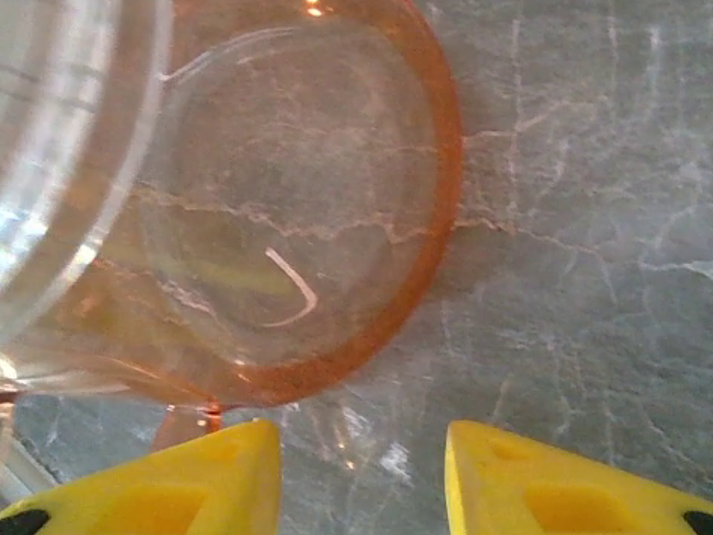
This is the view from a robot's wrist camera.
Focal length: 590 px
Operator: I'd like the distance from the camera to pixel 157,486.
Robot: The camera is 7.2 cm from pixel 157,486.
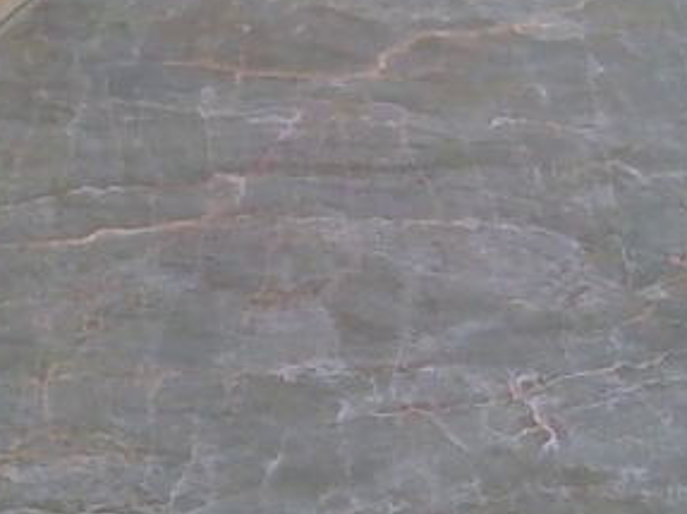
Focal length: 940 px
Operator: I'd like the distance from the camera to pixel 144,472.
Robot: The camera is 20.9 cm from pixel 144,472.
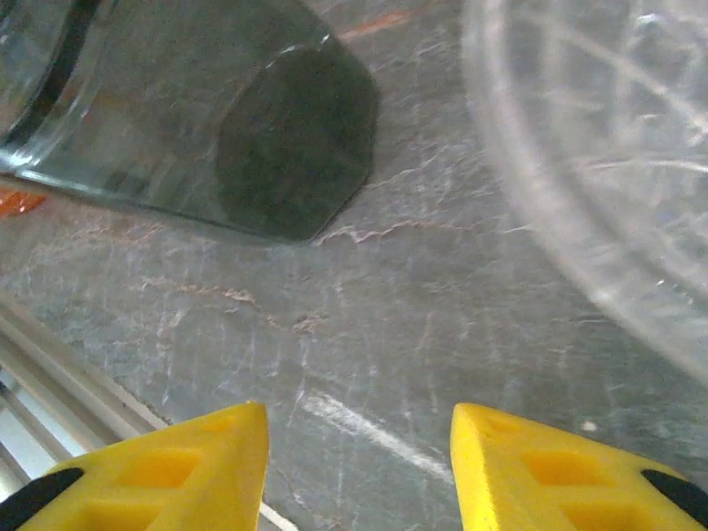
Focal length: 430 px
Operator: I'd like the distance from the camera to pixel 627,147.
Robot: The camera is 12.0 cm from pixel 627,147.
